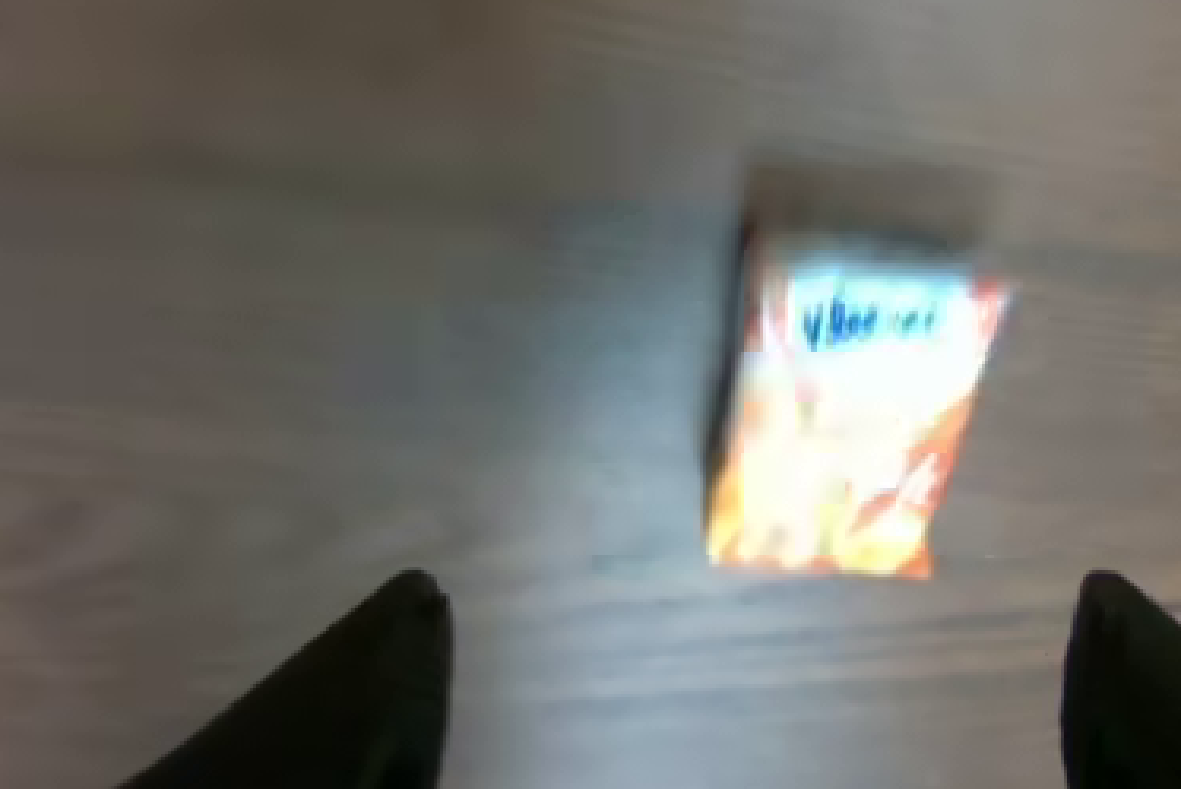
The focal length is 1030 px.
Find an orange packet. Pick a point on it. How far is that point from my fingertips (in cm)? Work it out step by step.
Where the fingertips would meet: pixel (737, 630), depth ≈ 9.5 cm
Orange packet: pixel (865, 331), depth ≈ 21.8 cm
Ahead = object depth - fingertip depth = 21.8 - 9.5 = 12.3 cm
Right of the fingertips ≈ 2.6 cm
Down from the fingertips ≈ -2.0 cm
Distance = √(ahead² + right² + down²) = √(12.3² + 2.6² + (-2.0)²) = 12.7 cm
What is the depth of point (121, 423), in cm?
24.4
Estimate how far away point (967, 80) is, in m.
0.221
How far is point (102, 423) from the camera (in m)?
0.244
